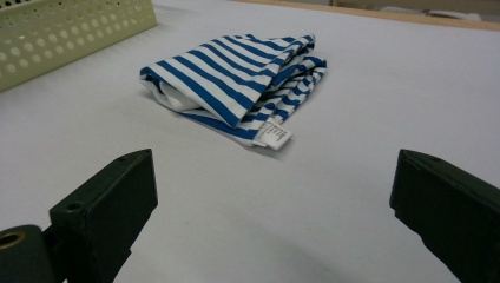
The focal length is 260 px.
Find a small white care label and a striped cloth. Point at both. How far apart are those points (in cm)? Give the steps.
Small white care label: at (272, 136), depth ≈ 19.8 cm
Striped cloth: at (239, 81), depth ≈ 23.3 cm
Offset across the image ≈ 5.7 cm
Depth offset = 23.3 - 19.8 = 3.5 cm
Straight-line distance = √(offset across the image² + depth offset²) = √(5.7² + 3.5²) = 6.7 cm
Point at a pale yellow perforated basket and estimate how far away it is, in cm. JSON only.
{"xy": [54, 32], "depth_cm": 33.3}
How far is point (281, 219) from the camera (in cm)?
15.6
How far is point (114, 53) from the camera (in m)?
0.374
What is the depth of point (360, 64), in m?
0.282
